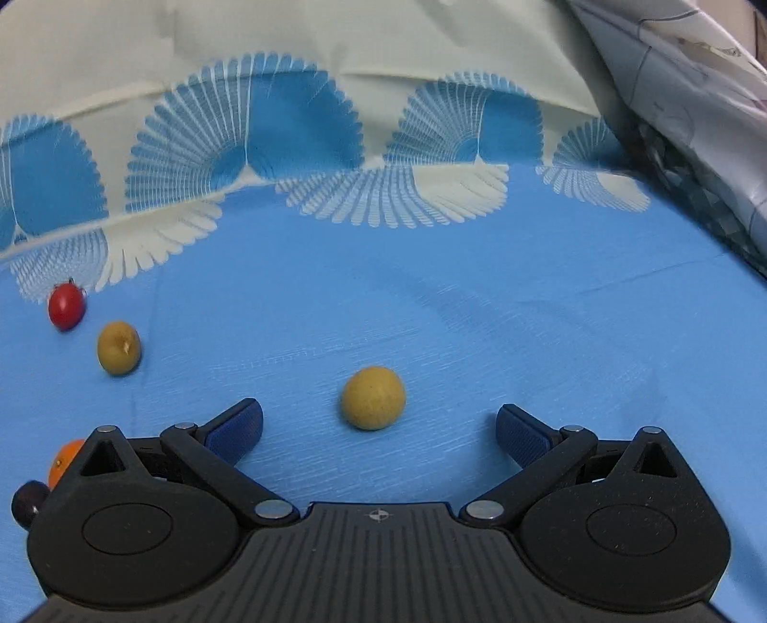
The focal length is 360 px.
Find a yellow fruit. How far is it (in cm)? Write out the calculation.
Pixel: (374, 397)
Opposite edges: (340, 398), (406, 398)
Span in the image = 406 - 340 = 66 px
Physical span ≈ 2.6 cm
Depth = focal length · physical span / span in the image = 360 · 2.6 / 66 = 14.2 cm
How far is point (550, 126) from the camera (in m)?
0.44
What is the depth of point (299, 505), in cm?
11.5
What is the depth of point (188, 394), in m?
0.15
